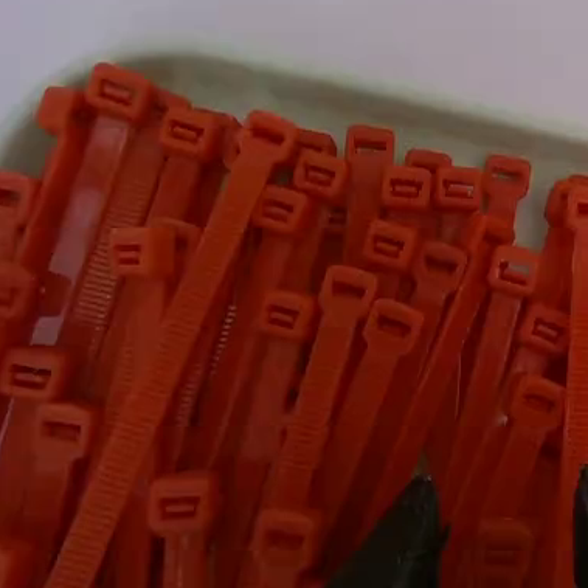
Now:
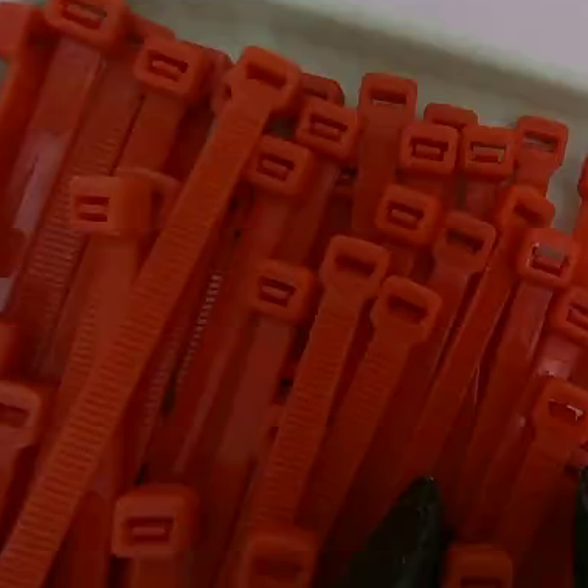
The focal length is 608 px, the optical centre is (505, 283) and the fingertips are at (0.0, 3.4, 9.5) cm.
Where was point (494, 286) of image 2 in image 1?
[467, 302]
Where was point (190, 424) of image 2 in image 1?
[216, 431]
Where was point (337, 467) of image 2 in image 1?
[339, 464]
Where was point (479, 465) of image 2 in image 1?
[464, 459]
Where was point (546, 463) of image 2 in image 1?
[523, 449]
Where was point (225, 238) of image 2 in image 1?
[239, 273]
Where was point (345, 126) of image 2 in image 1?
[333, 172]
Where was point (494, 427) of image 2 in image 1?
[476, 426]
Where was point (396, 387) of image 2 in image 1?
[387, 392]
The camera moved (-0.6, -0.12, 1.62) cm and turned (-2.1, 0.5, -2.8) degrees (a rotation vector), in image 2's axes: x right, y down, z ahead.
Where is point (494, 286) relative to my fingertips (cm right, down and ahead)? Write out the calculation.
In image 1: (467, 302)
Lens distortion: small
With the camera's turn undone = (467, 302) rotated by (2.1, -0.5, 2.8) degrees = (461, 278)
Disparity in x = 461 − 494 = -33 px
Pixels from centre = 461 − 505 = -44 px
Depth = (focal length × move right − pixels from centre × move ahead) ÷ disparity = (608 × (-0.6) − (-44) × 1.62) ÷ (-33) = (-364.8 − (-71.28)) ÷ (-33) = -293.52 ÷ (-33) = 8.9 cm
Right of the camera = (x − centre x) × depth ÷ focal length = (494 − 505) × 8.9 ÷ 608 = -0.2 cm
Down from the camera = (y − centre y) × depth ÷ focal length = (286 − 283) × 8.9 ÷ 608 = 0.0 cm
Offset = (right, down, depth) − fingertips = (-0.2, 0.0, 8.9) − (0.0, 3.4, 9.5) = (-0.2, -3.4, -0.6) cm
Between the fingers? no
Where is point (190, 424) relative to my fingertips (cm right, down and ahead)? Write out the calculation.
In image 1: (216, 431)
Lens distortion: small
With the camera's turn undone = (216, 431) rotated by (2.1, -0.5, 2.8) degrees = (205, 394)
Disparity in y = 394 − 424 = -30 px
Pixels from centre = 394 − 283 = 111 px
Depth = (focal length × move down − pixels from centre × move ahead) ÷ disparity = (608 × (-0.12) − 111 × 1.62) ÷ (-30) = (-72.96 − 179.82) ÷ (-30) = -252.78 ÷ (-30) = 8.4 cm
Right of the camera = (x − centre x) × depth ÷ focal length = (190 − 505) × 8.4 ÷ 608 = -4.4 cm
Down from the camera = (y − centre y) × depth ÷ focal length = (424 − 283) × 8.4 ÷ 608 = 1.9 cm
Offset = (right, down, depth) − fingertips = (-4.4, 1.9, 8.4) − (0.0, 3.4, 9.5) = (-4.4, -1.5, -1.1) cm
Between the fingers? no
